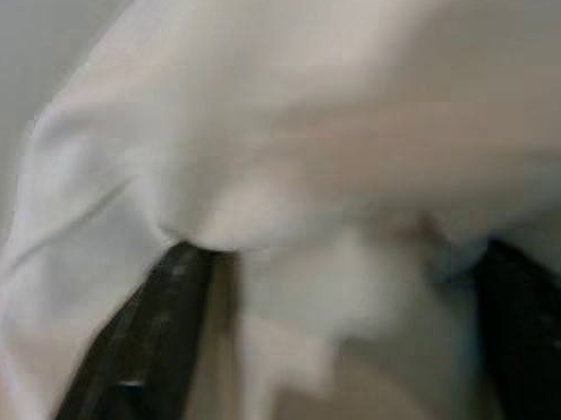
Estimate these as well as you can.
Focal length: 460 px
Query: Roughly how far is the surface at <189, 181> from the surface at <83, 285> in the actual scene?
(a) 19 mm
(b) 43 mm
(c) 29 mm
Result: b
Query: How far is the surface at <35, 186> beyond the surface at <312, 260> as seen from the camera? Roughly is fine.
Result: 26 mm
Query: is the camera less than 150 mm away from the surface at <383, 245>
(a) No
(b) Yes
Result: b
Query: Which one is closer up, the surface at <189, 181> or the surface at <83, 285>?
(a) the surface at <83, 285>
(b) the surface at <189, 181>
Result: b
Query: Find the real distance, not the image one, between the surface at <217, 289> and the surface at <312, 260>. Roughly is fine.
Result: 22 mm
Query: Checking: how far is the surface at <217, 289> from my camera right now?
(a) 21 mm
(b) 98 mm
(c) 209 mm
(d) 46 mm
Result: b
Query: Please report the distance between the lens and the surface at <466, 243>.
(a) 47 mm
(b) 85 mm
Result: b
